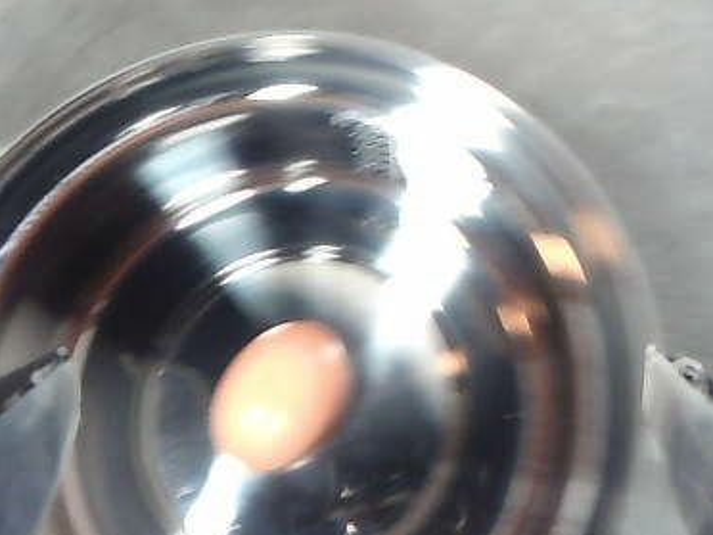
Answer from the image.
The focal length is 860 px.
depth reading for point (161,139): 29 cm
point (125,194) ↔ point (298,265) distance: 8 cm
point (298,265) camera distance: 36 cm
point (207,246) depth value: 35 cm
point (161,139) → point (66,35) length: 19 cm
